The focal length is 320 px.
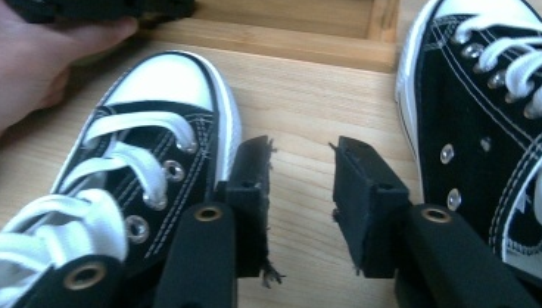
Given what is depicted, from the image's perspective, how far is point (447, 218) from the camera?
0.229 ft

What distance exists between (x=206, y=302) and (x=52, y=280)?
0.094 ft

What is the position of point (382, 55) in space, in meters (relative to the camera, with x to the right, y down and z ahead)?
(0.077, -0.068, 0.219)

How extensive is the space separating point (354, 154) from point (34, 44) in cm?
18.1

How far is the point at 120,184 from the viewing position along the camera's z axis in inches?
4.70

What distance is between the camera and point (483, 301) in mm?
48

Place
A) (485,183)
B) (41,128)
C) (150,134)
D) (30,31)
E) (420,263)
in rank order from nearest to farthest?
(420,263) → (485,183) → (150,134) → (30,31) → (41,128)

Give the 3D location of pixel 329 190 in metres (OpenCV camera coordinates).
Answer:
(0.032, 0.020, 0.177)

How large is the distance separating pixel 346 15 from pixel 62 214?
0.236 m

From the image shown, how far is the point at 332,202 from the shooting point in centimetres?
17.3

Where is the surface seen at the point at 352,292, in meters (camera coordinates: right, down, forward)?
(0.038, 0.064, 0.149)

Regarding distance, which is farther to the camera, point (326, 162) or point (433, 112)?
point (326, 162)

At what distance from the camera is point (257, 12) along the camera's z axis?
0.267 meters

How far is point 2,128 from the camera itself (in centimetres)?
17.8

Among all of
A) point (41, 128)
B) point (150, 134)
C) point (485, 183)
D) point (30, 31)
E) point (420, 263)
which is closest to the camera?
point (420, 263)

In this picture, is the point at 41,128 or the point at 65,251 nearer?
the point at 65,251

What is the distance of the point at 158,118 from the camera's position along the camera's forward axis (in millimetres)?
140

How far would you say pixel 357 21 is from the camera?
249mm

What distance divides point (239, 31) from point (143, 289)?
0.723 feet

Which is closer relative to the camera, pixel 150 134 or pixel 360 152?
pixel 360 152

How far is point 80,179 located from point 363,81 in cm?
17.8

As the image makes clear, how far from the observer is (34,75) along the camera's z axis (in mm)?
174

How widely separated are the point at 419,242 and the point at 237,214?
0.040 meters
